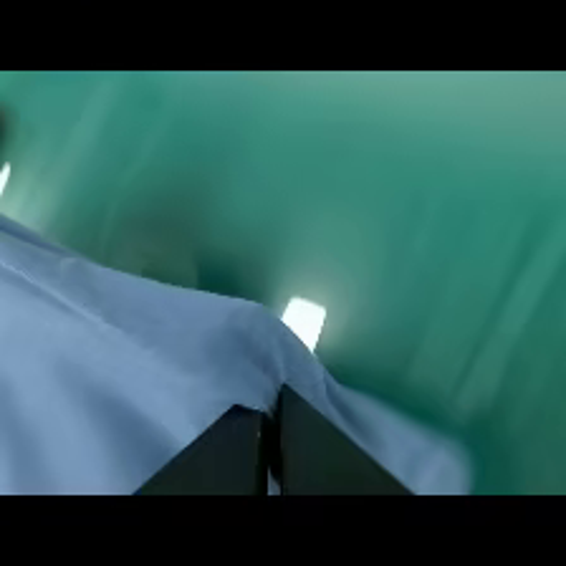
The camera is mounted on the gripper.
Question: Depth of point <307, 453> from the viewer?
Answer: That's 122 millimeters.

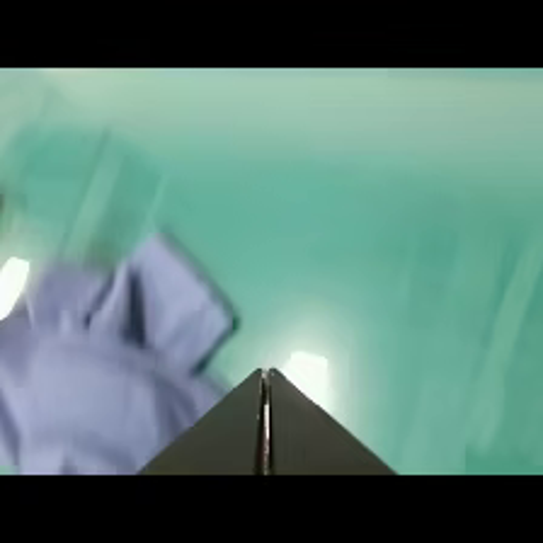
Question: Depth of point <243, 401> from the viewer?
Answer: That's 141 millimeters.

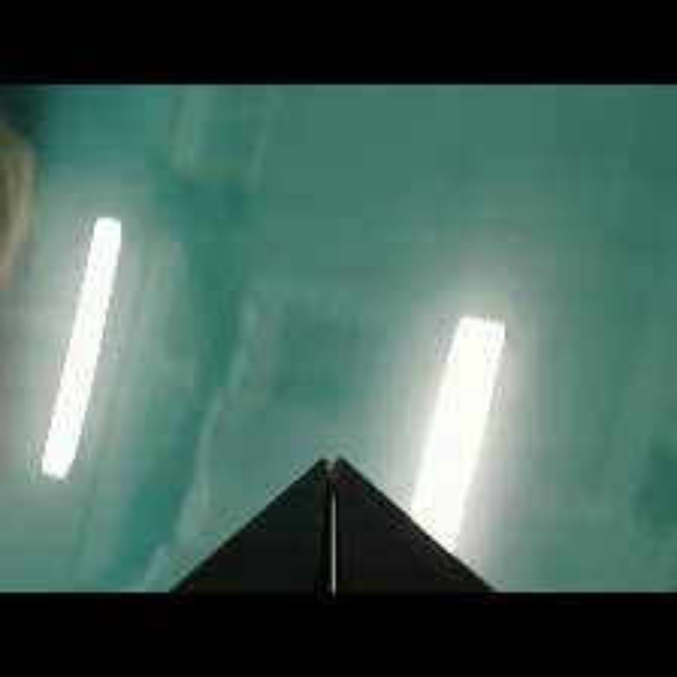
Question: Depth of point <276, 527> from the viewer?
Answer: That's 127 millimeters.

